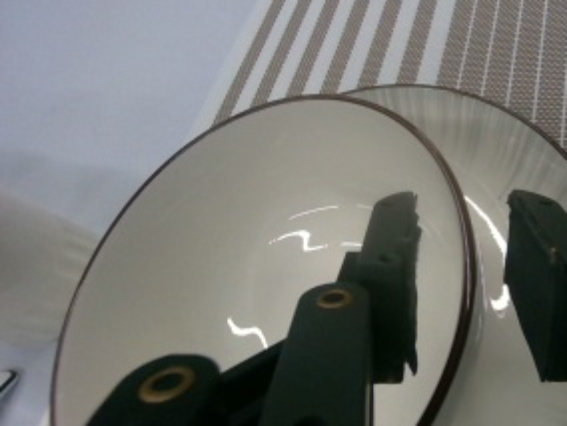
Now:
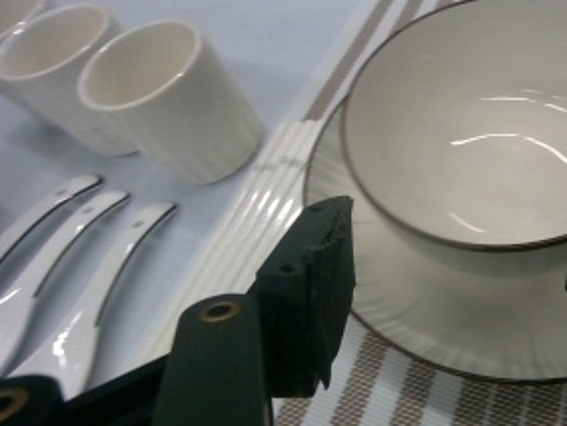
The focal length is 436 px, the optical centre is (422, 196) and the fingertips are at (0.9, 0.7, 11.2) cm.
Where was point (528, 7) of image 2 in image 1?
[333, 114]
